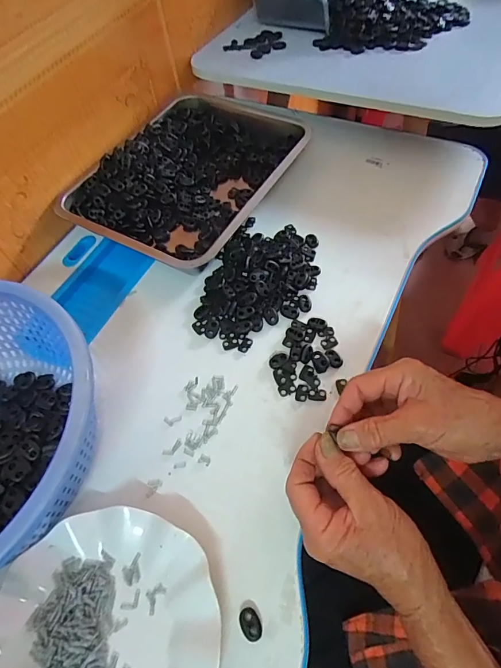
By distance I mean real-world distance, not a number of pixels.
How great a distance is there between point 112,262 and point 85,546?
0.346 meters

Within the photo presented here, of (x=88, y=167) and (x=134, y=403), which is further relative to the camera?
(x=88, y=167)

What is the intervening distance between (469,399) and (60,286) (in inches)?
18.85

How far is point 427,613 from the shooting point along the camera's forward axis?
0.263 meters

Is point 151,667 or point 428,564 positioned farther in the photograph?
point 151,667

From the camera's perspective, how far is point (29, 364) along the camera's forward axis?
0.452 meters

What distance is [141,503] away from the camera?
1.199 feet

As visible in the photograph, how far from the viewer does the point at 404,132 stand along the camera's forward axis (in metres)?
0.601

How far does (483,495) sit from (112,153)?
0.617m

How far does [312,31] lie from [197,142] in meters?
0.279

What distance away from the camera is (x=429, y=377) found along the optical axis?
301mm

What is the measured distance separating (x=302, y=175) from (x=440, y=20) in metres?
0.397

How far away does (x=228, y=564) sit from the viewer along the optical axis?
33.4 cm

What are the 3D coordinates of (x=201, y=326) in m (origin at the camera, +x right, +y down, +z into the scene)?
(-0.056, -0.009, 0.457)

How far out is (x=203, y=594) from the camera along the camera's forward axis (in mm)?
309

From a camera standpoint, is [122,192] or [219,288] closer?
[219,288]

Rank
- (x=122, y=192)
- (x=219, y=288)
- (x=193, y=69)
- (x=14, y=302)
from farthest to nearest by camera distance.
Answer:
(x=193, y=69) > (x=122, y=192) > (x=219, y=288) > (x=14, y=302)

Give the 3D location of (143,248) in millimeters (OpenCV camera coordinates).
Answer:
(-123, -98, 457)

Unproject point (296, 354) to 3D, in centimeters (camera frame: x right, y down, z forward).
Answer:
(4.8, 2.2, 42.3)

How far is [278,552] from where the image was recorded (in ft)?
1.099

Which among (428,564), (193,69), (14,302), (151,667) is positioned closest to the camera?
(428,564)

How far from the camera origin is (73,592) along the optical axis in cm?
31.8

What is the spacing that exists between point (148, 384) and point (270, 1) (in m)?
0.653
